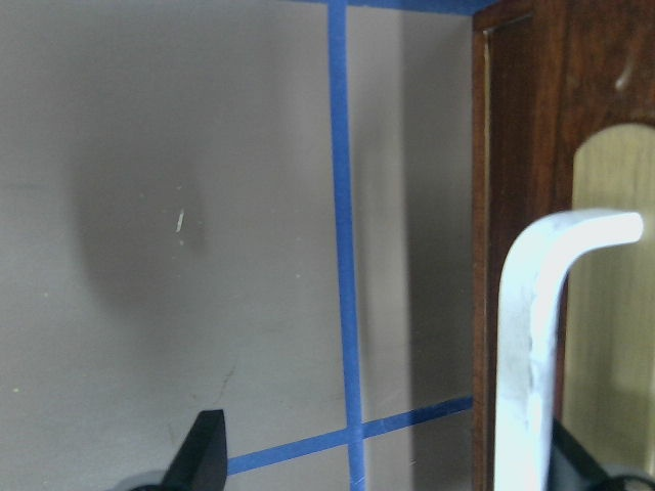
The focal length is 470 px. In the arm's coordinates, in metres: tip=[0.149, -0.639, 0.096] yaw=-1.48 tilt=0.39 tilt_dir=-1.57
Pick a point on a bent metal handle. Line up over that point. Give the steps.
Bent metal handle: pixel (549, 246)
Where the gripper would land: (281, 329)
Offset right in the picture ≈ 0.041 m
Offset up in the picture ≈ 0.060 m
Picture right, in the arm's axes = (cos(yaw), sin(yaw)) = (cos(-1.48), sin(-1.48)) = (0.091, -0.996)
Picture up, in the arm's axes = (-sin(yaw), cos(yaw)) = (0.996, 0.091)
Move = offset right × picture right + offset up × picture up = 0.041 × (0.091, -0.996) + 0.060 × (0.996, 0.091) = (0.063, -0.035) m
New position = tip + move = (0.149, -0.639) + (0.063, -0.035) = (0.212, -0.674) m
Distance to move = √(0.063² + (-0.035)²) = 0.072 m
Already lined up (within 0.02 m)? 0.072 ≥ 0.02, so no
